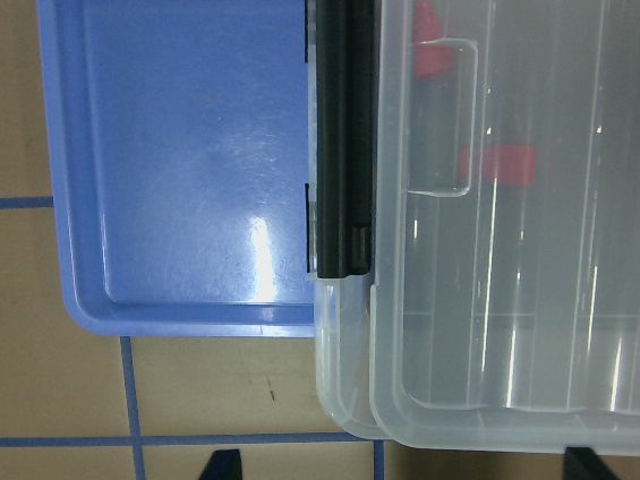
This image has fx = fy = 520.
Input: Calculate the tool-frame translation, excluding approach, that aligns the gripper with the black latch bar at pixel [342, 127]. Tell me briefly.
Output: Shift 2.5 cm to the left and 12.0 cm up.
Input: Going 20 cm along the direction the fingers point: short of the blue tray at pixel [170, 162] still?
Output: Yes
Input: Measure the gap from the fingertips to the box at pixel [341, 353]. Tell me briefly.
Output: The fingertips are 16.5 cm from the box at pixel [341, 353].
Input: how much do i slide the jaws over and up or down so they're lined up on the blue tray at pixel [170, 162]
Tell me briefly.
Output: Go 18.7 cm to the left and 11.6 cm up.
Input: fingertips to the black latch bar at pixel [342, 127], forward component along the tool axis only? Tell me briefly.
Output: Around 14.6 cm to go.
